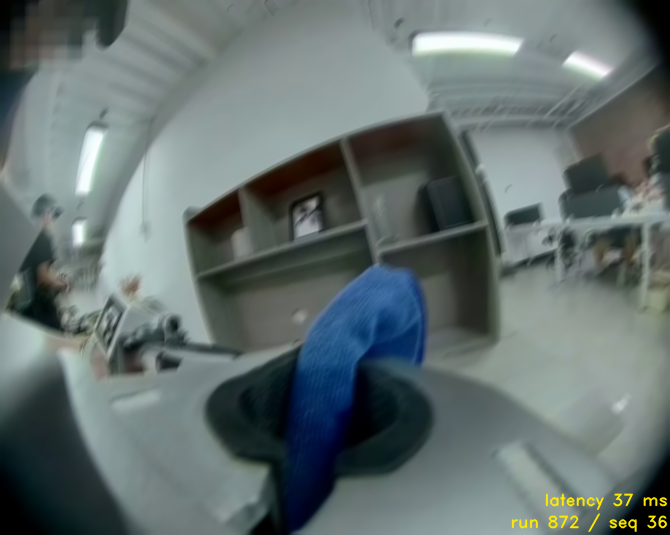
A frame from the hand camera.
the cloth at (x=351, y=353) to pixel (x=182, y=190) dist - 48 inches.
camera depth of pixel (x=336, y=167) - 19 inches.
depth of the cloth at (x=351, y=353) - 3 inches.
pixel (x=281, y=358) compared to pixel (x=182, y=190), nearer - Pixel (x=281, y=358).
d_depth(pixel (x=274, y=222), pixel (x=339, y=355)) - 19 inches.
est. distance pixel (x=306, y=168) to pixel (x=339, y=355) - 19 inches.
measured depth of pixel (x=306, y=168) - 17 inches.
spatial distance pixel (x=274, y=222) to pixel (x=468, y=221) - 22 inches.
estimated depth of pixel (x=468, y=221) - 13 inches.
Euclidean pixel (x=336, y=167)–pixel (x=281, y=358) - 21 inches.
